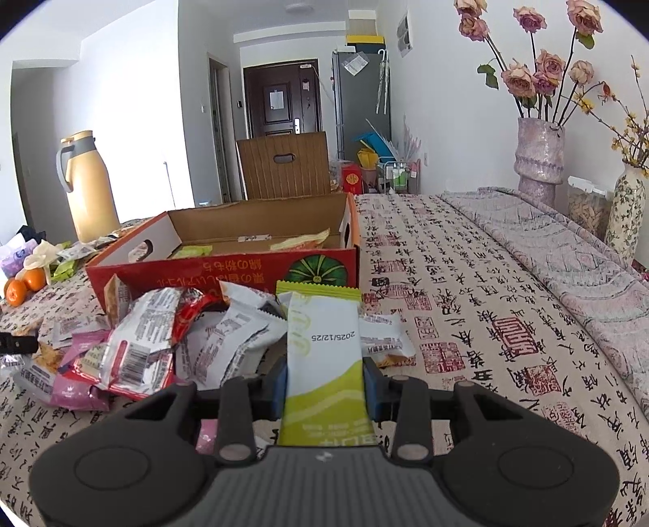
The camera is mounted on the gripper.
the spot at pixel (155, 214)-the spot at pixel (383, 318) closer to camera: The spot at pixel (383, 318)
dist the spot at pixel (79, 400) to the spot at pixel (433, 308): 33.8 centimeters
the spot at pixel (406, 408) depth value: 7.6 centimeters
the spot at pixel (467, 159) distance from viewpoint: 116.8 centimeters
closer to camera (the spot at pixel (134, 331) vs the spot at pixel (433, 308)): The spot at pixel (134, 331)
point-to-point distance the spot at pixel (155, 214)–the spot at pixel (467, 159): 280.4 centimeters
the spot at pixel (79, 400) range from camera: 17.1 centimeters
